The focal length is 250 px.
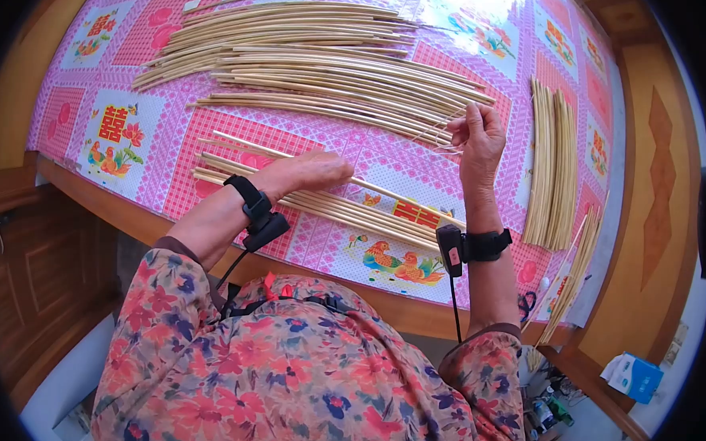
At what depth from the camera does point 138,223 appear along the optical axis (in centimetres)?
40.2

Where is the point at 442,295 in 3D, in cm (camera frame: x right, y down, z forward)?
(21.6, 17.7, 54.2)

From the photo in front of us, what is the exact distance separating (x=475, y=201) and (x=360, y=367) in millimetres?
241

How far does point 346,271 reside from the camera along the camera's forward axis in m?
0.490

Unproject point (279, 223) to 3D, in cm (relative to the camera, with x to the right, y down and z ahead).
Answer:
(-10.2, 0.5, 33.5)

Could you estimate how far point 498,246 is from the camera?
27.7 cm

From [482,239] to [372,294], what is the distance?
0.287 metres

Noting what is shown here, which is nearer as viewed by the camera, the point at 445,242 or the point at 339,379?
the point at 339,379

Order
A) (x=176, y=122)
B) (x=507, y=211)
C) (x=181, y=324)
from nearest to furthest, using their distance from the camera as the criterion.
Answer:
(x=181, y=324), (x=176, y=122), (x=507, y=211)

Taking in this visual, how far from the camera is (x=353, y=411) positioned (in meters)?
0.145

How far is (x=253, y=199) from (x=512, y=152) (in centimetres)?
59.5

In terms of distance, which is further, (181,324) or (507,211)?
(507,211)

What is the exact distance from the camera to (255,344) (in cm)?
18.1

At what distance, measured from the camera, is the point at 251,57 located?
0.370m

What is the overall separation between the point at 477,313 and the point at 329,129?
40.2 cm

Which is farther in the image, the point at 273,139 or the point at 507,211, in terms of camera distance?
the point at 507,211

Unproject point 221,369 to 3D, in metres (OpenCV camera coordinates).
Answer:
(-0.097, 0.112, 0.139)

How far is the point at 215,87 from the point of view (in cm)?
38.3

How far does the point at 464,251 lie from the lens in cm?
31.5

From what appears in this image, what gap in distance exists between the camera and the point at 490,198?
28.4 centimetres

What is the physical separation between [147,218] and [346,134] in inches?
18.70

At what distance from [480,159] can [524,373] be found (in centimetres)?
255.3

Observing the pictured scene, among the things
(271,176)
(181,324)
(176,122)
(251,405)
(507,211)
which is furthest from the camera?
(507,211)
